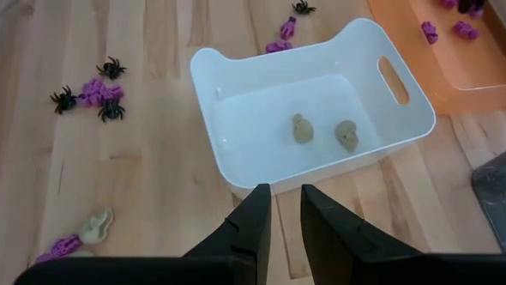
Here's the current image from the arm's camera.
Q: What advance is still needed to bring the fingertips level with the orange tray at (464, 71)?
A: 29.2 cm.
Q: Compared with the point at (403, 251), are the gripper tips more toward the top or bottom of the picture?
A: Top.
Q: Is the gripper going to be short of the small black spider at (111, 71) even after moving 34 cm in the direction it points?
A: No.
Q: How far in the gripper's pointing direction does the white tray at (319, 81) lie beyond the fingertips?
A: 25.3 cm.
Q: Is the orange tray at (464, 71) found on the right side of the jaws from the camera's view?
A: Yes.
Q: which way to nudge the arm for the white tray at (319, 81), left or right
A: Right.
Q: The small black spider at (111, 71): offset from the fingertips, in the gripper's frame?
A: 19.0 cm left, 3.0 cm up, 23.9 cm forward.
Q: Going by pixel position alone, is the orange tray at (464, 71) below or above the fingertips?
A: Above.
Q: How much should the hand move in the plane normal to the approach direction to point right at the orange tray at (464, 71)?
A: 25.8 cm right, 2.7 cm up.
